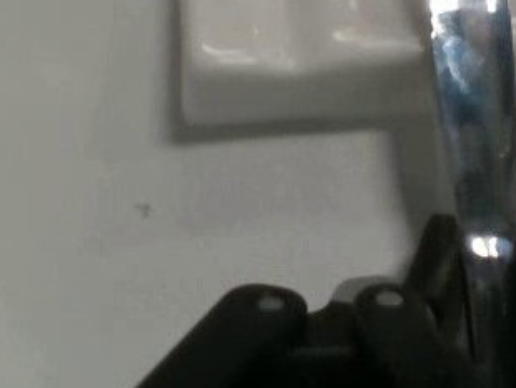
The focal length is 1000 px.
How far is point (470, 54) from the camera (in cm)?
19.5
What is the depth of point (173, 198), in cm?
20.8
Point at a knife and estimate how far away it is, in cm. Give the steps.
Location: (470, 22)
Opposite edges: (435, 79), (513, 74)
Span in pixels = sqrt((513 - 435)**2 + (79 - 74)**2) = 78 px
Physical span ~ 1.5 cm
Depth = focal length * physical span / span in pixels = 1000 * 1.5 / 78 = 19.2 cm
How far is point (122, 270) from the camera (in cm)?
20.0
